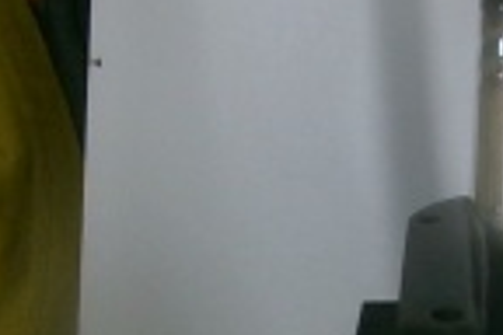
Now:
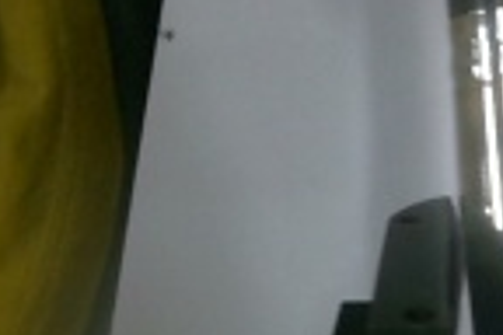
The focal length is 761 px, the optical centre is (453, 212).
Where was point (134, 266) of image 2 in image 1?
[95, 262]
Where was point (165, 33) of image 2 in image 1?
[95, 61]
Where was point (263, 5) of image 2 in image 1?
[180, 18]
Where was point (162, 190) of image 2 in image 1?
[112, 190]
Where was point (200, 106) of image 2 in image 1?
[136, 113]
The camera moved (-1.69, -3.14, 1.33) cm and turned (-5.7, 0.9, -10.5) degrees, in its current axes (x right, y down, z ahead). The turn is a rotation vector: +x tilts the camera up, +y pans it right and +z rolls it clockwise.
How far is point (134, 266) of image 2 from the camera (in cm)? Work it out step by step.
Same point in image 1: (95, 262)
Lens distortion: small
Corrected for the turn = (95, 262) rotated by (5.7, -0.9, 10.5) degrees = (83, 119)
Parallax in y = 119 - 266 = -147 px
Pixels from centre = 119 - 212 = -93 px
Depth = (focal length * move down - pixels from centre * move ahead) / parallax = (761 * (-3.14) - (-93) * 1.33) / (-147) = (-2389.54 - (-123.69)) / (-147) = -2265.85 / (-147) = 15.4 cm
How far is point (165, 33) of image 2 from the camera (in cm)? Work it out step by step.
Same point in image 1: (95, 61)
Lens distortion: small
Corrected for the turn = (95, 61) rotated by (5.7, -0.9, 10.5) degrees = (111, -88)
Parallax in y = -88 - 33 = -121 px
Pixels from centre = -88 - 212 = -300 px
Depth = (focal length * move down - pixels from centre * move ahead) / parallax = (761 * (-3.14) - (-300) * 1.33) / (-121) = (-2389.54 - (-399)) / (-121) = -1990.54 / (-121) = 16.5 cm
